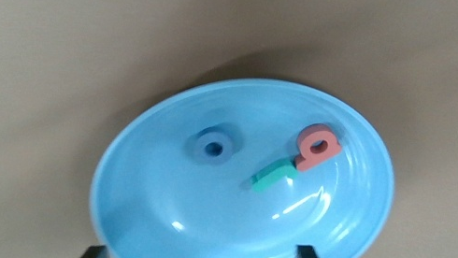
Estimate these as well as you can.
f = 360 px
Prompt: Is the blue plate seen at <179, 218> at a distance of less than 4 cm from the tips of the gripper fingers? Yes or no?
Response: No

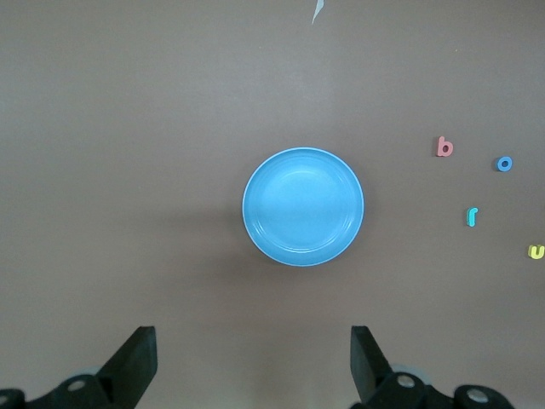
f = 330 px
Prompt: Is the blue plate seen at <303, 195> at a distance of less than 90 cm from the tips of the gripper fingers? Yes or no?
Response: Yes

